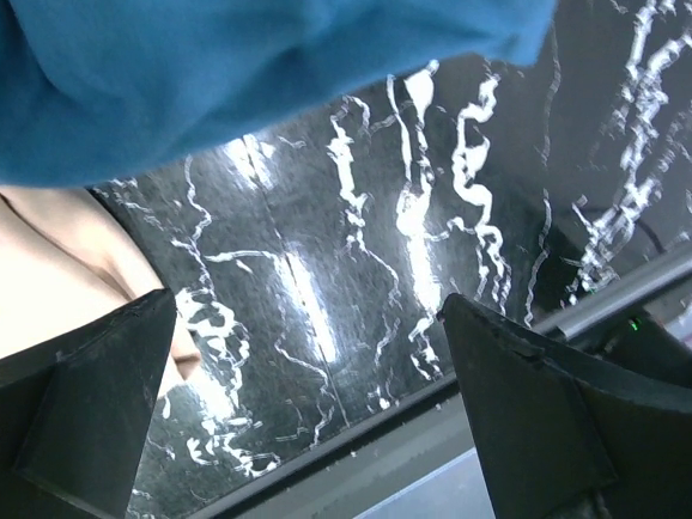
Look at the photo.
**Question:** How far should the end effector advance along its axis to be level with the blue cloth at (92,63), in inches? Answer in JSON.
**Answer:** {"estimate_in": 1.1}

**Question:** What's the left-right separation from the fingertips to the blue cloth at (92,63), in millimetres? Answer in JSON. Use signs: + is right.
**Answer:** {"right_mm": -56}

